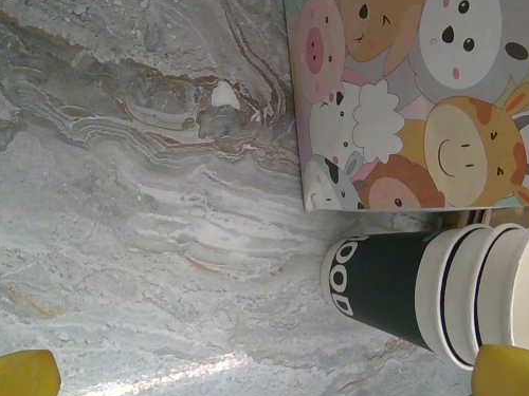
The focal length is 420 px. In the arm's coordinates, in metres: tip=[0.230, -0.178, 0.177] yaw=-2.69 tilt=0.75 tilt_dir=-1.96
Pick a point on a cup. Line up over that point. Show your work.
Cup: pixel (528, 303)
Spot straight below the gripper: (92, 286)
Offset right in the image: about 0.209 m
Offset up in the image: about -0.012 m
Image right, in the arm's axes = (cos(yaw), sin(yaw)) = (cos(-2.69), sin(-2.69)) = (-0.900, -0.436)
Image up, in the arm's axes = (-sin(yaw), cos(yaw)) = (0.436, -0.900)
Move = offset right * image right + offset up * image up = 0.209 * (-0.900, -0.436) + (-0.012) * (0.436, -0.900) = (-0.193, -0.080) m
Target = tip + move = (0.230, -0.178) + (-0.193, -0.080) = (0.037, -0.258) m
Length of the move = sqrt((-0.193)^2 + (-0.080)^2) = 0.209 m
Already lined up (within 0.02 m)? 0.209 >= 0.02, so no
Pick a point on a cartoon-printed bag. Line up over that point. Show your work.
Cartoon-printed bag: pixel (440, 72)
Spot straight below the gripper: (92, 286)
Offset right in the image: about 0.132 m
Offset up in the image: about 0.107 m
Image right, in the arm's axes = (cos(yaw), sin(yaw)) = (cos(-2.69), sin(-2.69)) = (-0.900, -0.436)
Image up, in the arm's axes = (-sin(yaw), cos(yaw)) = (0.436, -0.900)
Move = offset right * image right + offset up * image up = 0.132 * (-0.900, -0.436) + 0.107 * (0.436, -0.900) = (-0.072, -0.154) m
Target = tip + move = (0.230, -0.178) + (-0.072, -0.154) = (0.158, -0.332) m
Length of the move = sqrt((-0.072)^2 + (-0.154)^2) = 0.170 m
Already lined up (within 0.02 m)? 0.170 >= 0.02, so no
